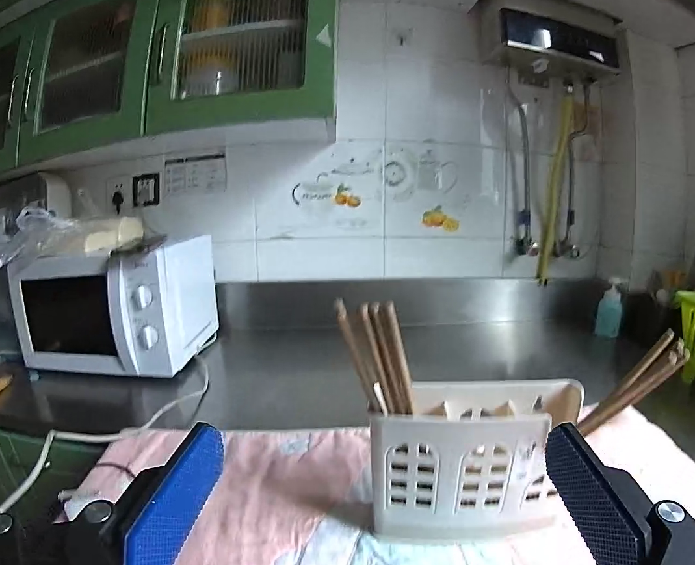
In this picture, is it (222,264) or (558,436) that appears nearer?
(558,436)

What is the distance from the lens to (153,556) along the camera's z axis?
6.3cm

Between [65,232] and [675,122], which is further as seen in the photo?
[675,122]

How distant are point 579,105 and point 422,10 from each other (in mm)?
517

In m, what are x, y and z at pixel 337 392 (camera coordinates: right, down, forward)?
(-0.019, 0.186, 0.666)

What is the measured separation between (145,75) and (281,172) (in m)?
0.440

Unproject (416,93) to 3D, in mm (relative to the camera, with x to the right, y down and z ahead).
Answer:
(169, -495, 953)

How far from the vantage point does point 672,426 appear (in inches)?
17.78

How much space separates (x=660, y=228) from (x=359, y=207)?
84.8cm

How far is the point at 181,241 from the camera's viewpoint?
0.759 metres

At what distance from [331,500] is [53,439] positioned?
0.468m

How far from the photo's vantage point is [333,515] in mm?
358

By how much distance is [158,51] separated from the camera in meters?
0.620

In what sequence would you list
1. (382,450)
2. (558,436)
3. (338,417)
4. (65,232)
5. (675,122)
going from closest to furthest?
1. (558,436)
2. (382,450)
3. (338,417)
4. (65,232)
5. (675,122)

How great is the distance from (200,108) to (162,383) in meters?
0.512

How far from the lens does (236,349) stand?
873 millimetres

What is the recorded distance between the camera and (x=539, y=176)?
992 mm

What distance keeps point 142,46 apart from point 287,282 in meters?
0.674

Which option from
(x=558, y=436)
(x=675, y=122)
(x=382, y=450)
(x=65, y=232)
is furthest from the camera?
(x=675, y=122)

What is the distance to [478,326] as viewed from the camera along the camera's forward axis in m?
1.021

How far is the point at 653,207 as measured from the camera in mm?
855

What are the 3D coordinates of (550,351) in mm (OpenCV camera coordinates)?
(459, 152, 819)

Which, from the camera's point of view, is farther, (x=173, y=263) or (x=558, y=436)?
(x=173, y=263)
